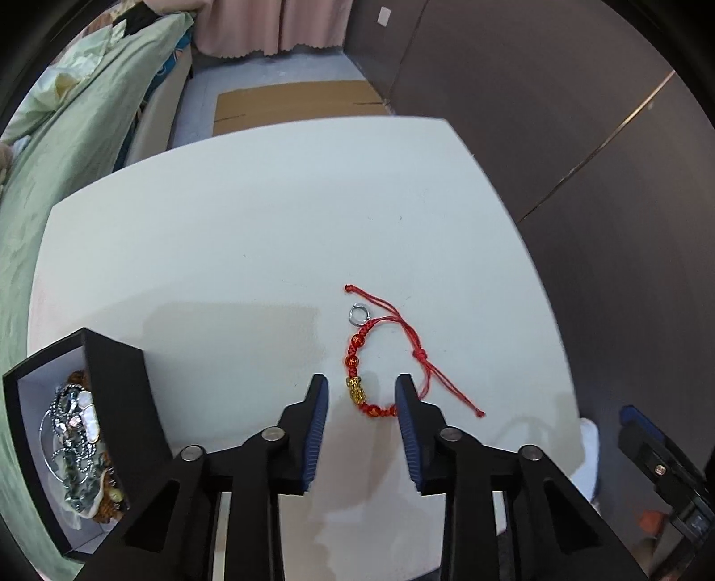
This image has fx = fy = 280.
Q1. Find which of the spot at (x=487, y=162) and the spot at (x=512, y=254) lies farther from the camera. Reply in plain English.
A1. Of the pair the spot at (x=487, y=162) and the spot at (x=512, y=254), the one farther out is the spot at (x=487, y=162).

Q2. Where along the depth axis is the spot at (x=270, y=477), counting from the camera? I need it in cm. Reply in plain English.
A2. In this image, the depth of the spot at (x=270, y=477) is roughly 6.2 cm.

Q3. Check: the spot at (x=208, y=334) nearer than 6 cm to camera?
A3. no

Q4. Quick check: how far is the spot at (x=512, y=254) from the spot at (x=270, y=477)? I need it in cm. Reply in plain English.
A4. The real-world distance between the spot at (x=512, y=254) and the spot at (x=270, y=477) is approximately 21.3 cm.

